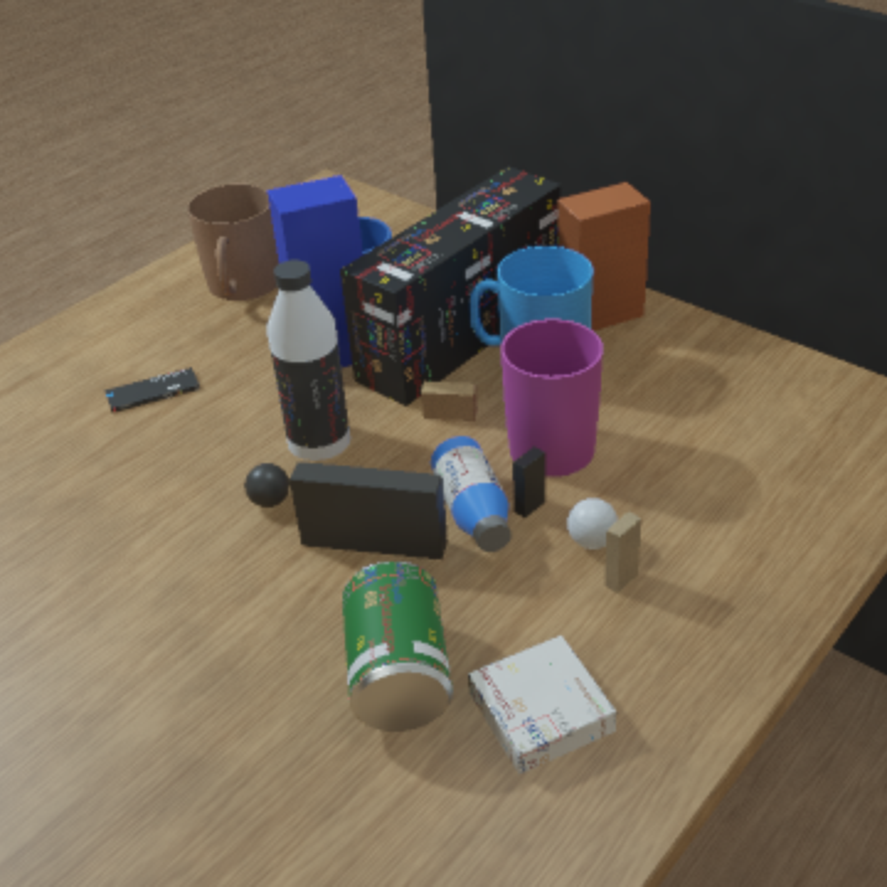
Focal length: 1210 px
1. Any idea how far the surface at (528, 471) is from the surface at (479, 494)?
4.8 cm
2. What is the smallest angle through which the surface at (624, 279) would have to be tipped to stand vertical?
0°
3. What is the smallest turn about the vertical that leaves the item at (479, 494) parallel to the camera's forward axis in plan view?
13°
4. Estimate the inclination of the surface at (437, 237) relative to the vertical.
90°
